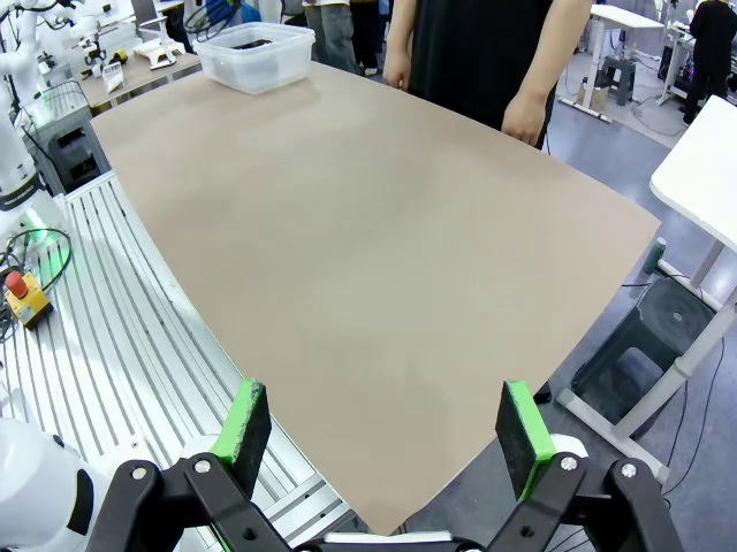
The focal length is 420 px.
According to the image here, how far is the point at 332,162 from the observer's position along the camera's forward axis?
25.13 inches

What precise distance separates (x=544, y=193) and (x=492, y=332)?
282 mm

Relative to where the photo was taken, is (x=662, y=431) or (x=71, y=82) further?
(x=71, y=82)

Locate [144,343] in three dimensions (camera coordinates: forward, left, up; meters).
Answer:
(0.585, 0.355, -0.090)

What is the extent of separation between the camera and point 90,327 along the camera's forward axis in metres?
0.609

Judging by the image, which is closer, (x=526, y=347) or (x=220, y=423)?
(x=526, y=347)

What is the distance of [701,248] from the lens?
1.743 metres

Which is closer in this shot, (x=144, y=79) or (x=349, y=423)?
(x=349, y=423)

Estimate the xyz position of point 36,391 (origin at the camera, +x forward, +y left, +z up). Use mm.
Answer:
(516, 554, -176)

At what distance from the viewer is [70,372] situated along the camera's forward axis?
1.792 ft

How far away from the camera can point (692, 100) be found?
270.4 centimetres

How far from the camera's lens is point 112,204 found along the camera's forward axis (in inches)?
33.86

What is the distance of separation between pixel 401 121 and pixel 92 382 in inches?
27.58

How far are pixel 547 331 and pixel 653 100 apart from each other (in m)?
4.241

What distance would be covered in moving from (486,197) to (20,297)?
821 millimetres

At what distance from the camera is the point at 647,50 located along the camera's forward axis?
4.350m

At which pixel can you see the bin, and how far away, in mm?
(253, 55), 776 mm

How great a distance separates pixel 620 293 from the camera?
1.566 m
